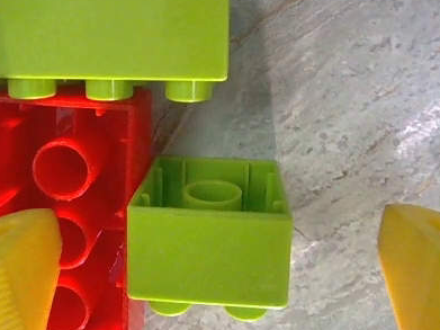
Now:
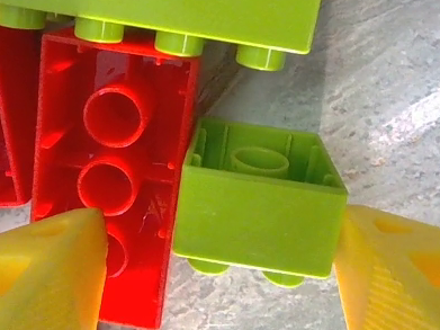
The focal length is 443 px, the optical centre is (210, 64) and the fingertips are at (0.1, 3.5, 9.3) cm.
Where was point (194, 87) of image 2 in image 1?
[134, 129]
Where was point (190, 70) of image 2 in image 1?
[129, 112]
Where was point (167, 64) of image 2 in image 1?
[109, 110]
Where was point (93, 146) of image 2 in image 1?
[48, 202]
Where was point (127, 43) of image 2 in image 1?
[61, 95]
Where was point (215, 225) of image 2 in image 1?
[166, 264]
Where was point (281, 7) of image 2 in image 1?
[194, 39]
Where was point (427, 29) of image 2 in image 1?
[362, 36]
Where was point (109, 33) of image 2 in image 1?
[41, 88]
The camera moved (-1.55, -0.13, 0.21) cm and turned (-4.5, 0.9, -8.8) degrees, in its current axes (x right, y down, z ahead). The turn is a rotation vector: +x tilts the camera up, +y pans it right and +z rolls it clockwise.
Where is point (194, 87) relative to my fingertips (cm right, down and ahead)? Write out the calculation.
Match in image 1: (134, 129)
Lens distortion: small
Without the rotation = (134, 129) rotated by (4.5, -0.9, 8.8) degrees = (121, 81)
Parallax in x = 121 − 194 = -73 px
Pixels from centre = 121 − 210 = -89 px
Depth = (focal length × move right − pixels from centre × move ahead) ÷ parallax = (443 × (-1.55) − (-89) × 0.21) ÷ (-73) = (-686.65 − (-18.69)) ÷ (-73) = -667.96 ÷ (-73) = 9.2 cm
Right of the camera = (x − centre x) × depth ÷ focal length = (194 − 210) × 9.2 ÷ 443 = -0.3 cm
Down from the camera = (y − centre y) × depth ÷ focal length = (87 − 64) × 9.2 ÷ 443 = 0.5 cm
Offset = (right, down, depth) − fingertips = (-0.3, 0.5, 9.2) − (0.1, 3.5, 9.3) = (-0.4, -3.0, -0.1) cm
Between the fingers? no
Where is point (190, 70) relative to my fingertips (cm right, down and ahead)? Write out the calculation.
Match in image 1: (129, 112)
Lens distortion: small
Without the rotation = (129, 112) rotated by (4.5, -0.9, 8.8) degrees = (118, 64)
Parallax in x = 118 − 190 = -72 px
Pixels from centre = 118 − 210 = -92 px
Depth = (focal length × move right − pixels from centre × move ahead) ÷ parallax = (443 × (-1.55) − (-92) × 0.21) ÷ (-72) = (-686.65 − (-19.32)) ÷ (-72) = -667.33 ÷ (-72) = 9.3 cm
Right of the camera = (x − centre x) × depth ÷ focal length = (190 − 210) × 9.3 ÷ 443 = -0.4 cm
Down from the camera = (y − centre y) × depth ÷ focal length = (70 − 64) × 9.3 ÷ 443 = 0.1 cm
Offset = (right, down, depth) − fingertips = (-0.4, 0.1, 9.3) − (0.1, 3.5, 9.3) = (-0.5, -3.4, 0.0) cm
Between the fingers? no
